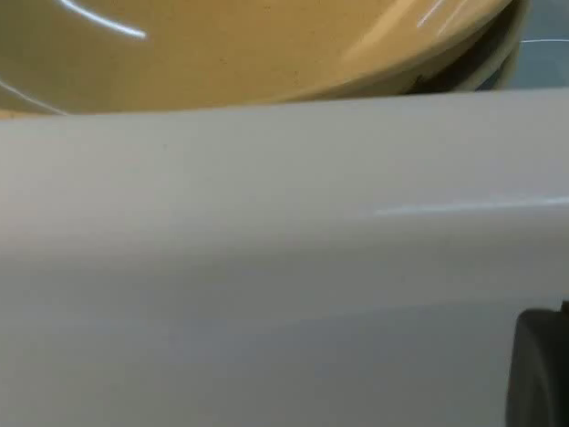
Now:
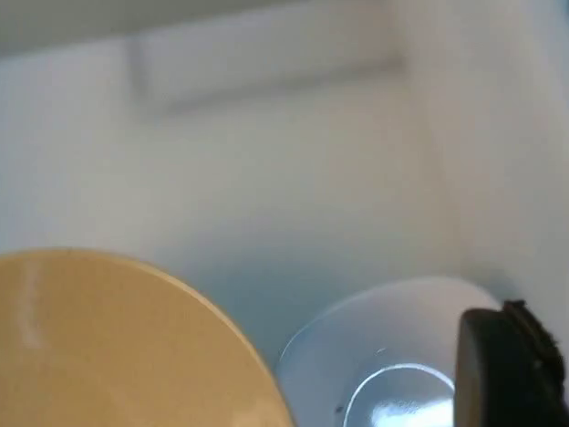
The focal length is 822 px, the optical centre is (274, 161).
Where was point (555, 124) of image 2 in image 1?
out of view
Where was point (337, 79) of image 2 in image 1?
out of view
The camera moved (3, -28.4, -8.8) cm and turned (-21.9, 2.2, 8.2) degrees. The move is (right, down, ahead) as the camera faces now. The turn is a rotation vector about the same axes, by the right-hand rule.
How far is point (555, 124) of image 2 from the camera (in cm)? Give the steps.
In image 1: out of view, so can't triangulate
Depth: about 36.2 cm
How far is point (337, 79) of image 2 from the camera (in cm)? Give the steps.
In image 1: out of view, so can't triangulate
Depth: about 53.0 cm
